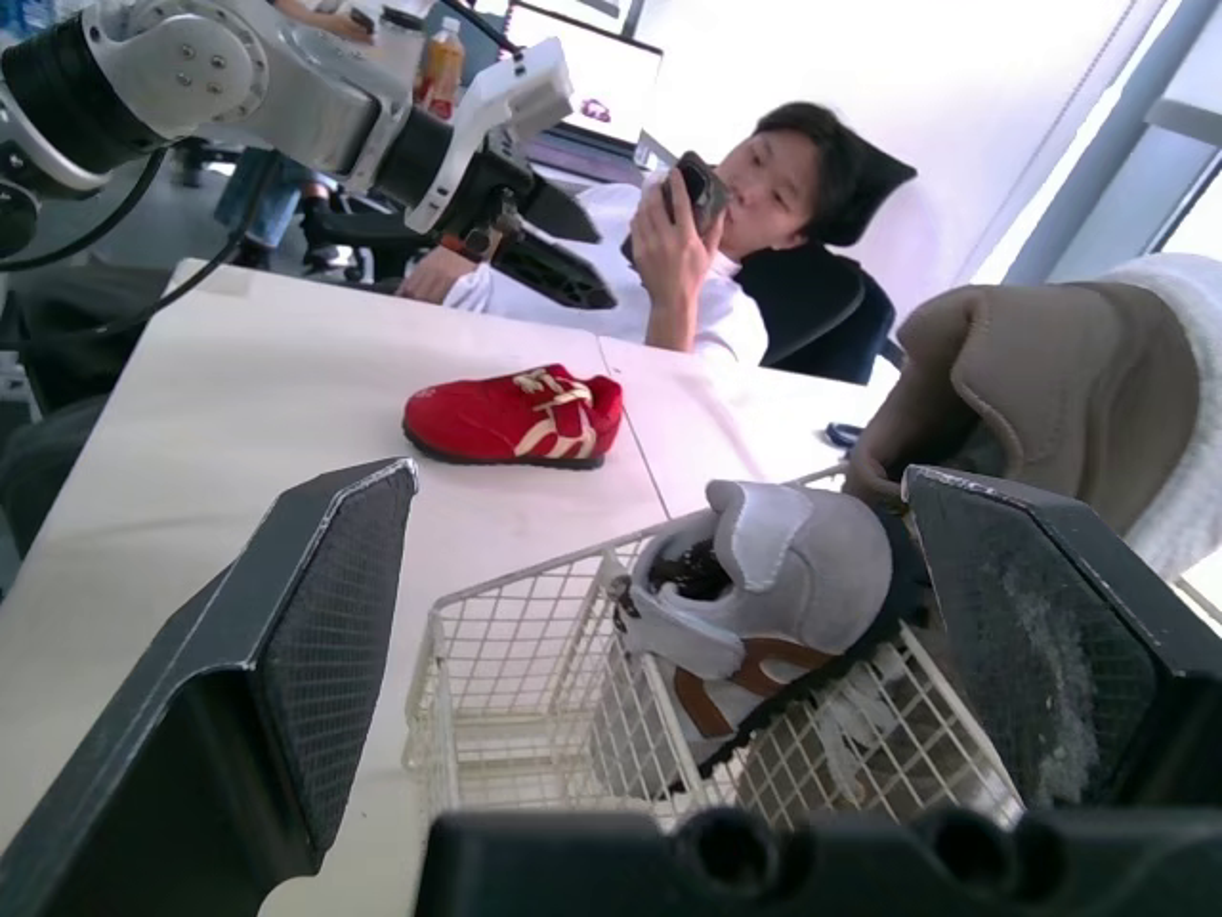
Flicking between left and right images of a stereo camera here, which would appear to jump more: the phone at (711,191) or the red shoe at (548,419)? The red shoe
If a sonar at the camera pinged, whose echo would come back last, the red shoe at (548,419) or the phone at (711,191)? The phone
